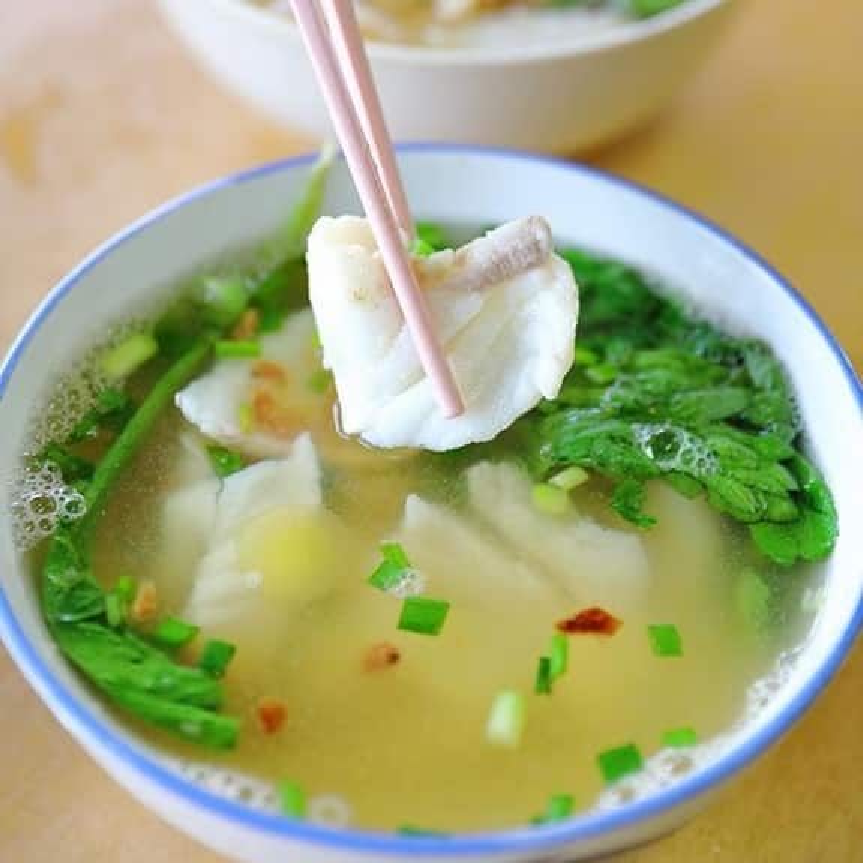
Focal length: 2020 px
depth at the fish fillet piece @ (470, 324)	15.3 inches
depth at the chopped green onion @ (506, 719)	14.6 inches
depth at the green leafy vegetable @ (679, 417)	16.7 inches
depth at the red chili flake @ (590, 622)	15.3 inches
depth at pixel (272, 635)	15.2 inches
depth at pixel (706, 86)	22.4 inches
